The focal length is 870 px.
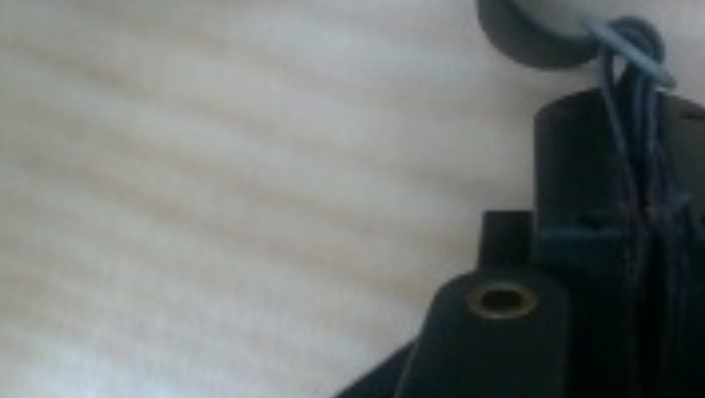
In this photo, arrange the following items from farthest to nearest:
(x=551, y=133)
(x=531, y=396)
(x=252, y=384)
1. (x=252, y=384)
2. (x=551, y=133)
3. (x=531, y=396)

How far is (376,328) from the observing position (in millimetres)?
119

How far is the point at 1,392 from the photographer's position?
128 mm

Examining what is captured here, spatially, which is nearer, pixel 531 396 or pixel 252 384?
pixel 531 396

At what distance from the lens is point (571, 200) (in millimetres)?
80

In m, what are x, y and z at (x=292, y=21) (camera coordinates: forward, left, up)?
(0.127, 0.008, 0.026)

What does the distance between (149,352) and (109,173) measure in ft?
0.083

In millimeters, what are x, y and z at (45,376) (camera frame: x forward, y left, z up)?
(127, 39, -23)

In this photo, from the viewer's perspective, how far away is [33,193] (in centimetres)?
13.1

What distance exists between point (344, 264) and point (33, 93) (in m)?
0.051

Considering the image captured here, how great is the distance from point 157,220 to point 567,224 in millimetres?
68

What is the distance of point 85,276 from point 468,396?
79 mm

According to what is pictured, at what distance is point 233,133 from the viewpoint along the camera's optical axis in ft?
0.415

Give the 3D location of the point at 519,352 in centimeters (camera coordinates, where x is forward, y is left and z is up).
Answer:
(6.7, -1.3, -1.2)

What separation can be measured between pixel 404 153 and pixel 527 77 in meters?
0.020

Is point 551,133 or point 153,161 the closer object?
point 551,133

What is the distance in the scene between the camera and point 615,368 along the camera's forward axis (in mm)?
78

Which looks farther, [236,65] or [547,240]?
[236,65]

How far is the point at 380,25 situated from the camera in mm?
125

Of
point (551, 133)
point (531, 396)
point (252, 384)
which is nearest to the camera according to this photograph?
point (531, 396)

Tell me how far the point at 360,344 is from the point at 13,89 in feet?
0.202

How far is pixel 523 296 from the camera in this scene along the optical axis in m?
0.074

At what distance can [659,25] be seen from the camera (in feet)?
0.381
